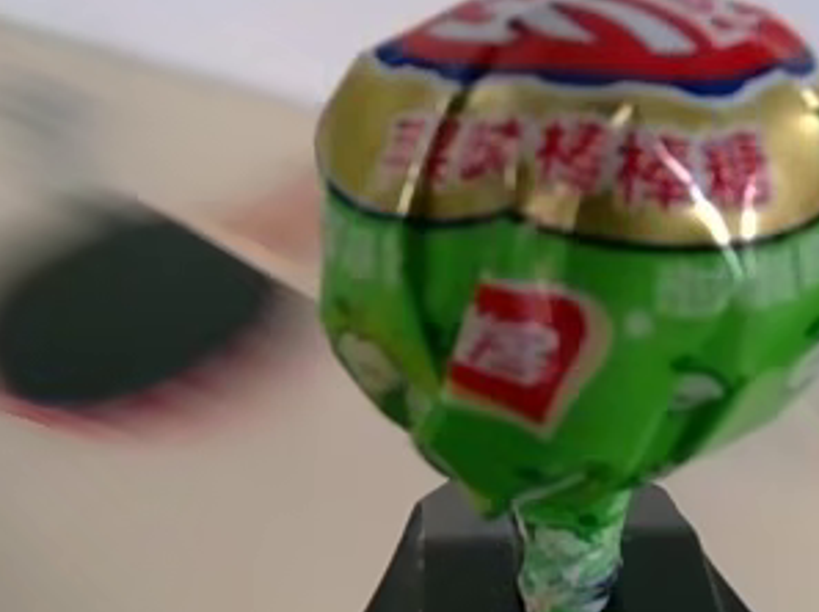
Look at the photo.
Question: Test: the candy width greater than 2 centimetres?
Answer: yep

Question: Work out how far the candy is from the camera's viewpoint. Answer in centimeters. Number only.
Answer: 6

